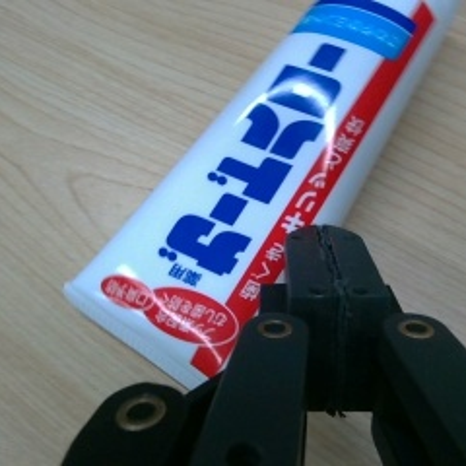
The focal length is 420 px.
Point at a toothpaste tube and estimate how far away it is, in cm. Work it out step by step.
Location: (268, 175)
Opposite edges: (222, 114), (341, 220)
Size in pixels = √((341 - 222)² + (220 - 114)²) = 159 px
True size ≈ 4.7 cm
Distance from the camera = focal length × true size / size in pixels = 420 × 4.7 / 159 = 12.4 cm
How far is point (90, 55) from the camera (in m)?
0.159
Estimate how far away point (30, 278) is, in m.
0.127
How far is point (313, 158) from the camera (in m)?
0.116
